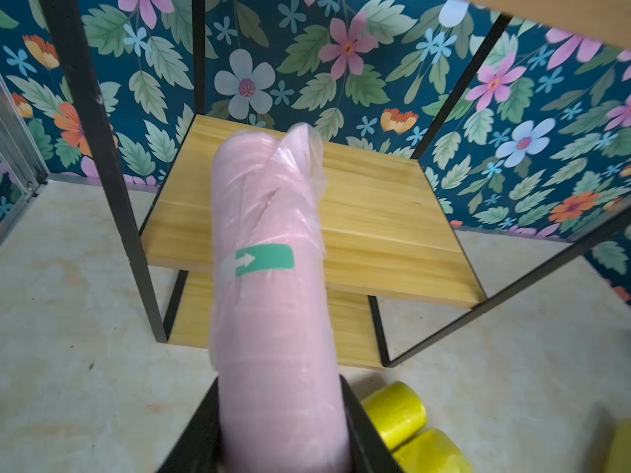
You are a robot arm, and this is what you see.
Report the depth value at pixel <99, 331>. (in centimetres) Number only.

28.3

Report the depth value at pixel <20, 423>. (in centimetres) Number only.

21.6

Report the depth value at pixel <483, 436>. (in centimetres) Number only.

36.2

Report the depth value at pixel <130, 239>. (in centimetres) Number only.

15.8

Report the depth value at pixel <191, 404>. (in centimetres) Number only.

27.2

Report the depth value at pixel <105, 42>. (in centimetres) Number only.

29.9

